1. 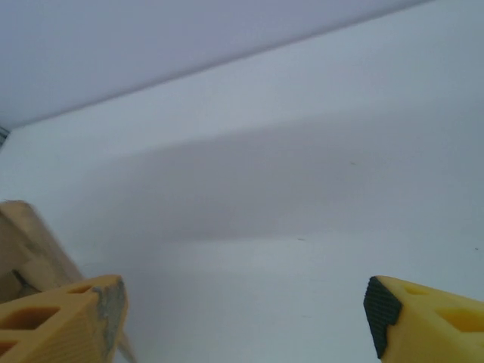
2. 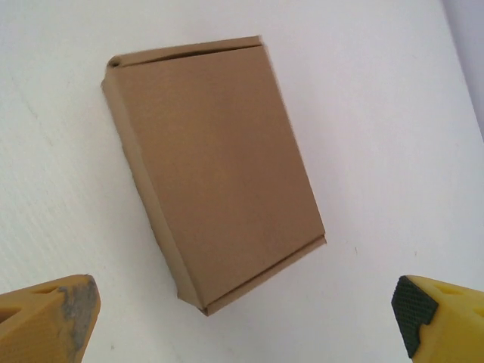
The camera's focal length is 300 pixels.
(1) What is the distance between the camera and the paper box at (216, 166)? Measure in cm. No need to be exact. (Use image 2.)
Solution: Maybe 17 centimeters.
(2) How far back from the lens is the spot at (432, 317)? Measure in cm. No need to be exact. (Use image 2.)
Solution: Somewhere near 8 centimeters.
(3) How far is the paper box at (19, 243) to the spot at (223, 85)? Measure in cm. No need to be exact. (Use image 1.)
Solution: That's roughly 36 centimeters.
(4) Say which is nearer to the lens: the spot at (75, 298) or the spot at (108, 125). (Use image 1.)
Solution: Going with the spot at (75, 298).
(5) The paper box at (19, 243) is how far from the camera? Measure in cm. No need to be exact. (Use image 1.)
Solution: 19 centimeters from the camera.
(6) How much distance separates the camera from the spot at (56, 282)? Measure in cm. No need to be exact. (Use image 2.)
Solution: It's 9 centimeters away.
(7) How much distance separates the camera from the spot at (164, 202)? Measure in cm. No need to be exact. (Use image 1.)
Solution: 40 centimeters.
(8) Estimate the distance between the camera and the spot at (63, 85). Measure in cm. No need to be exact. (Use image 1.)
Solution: Around 59 centimeters.
